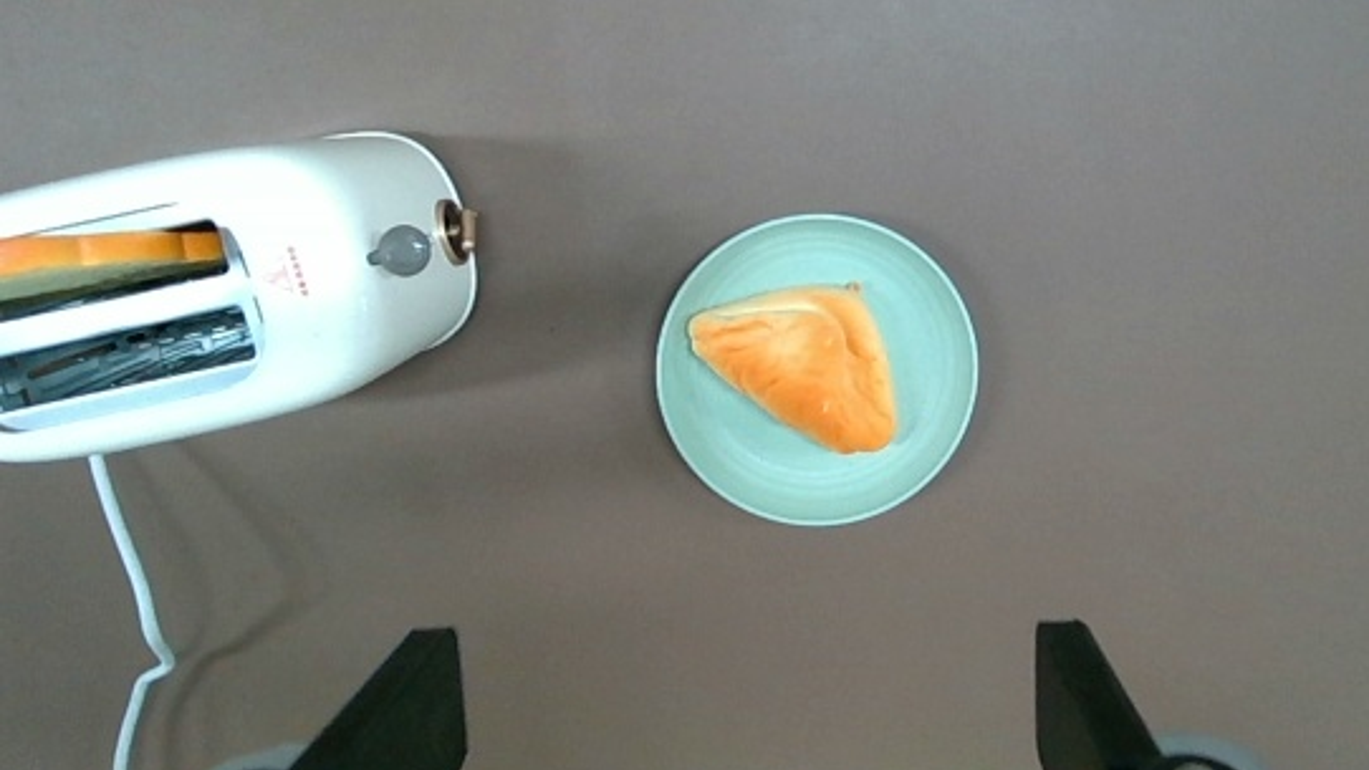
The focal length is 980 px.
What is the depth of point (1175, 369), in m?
0.64
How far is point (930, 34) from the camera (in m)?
0.60
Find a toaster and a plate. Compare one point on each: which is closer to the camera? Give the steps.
Toaster: pixel (339, 273), depth ≈ 44.8 cm
Plate: pixel (766, 468), depth ≈ 62.8 cm
Compare the depths: 44.8 < 62.8
Answer: toaster
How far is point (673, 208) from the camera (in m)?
0.61
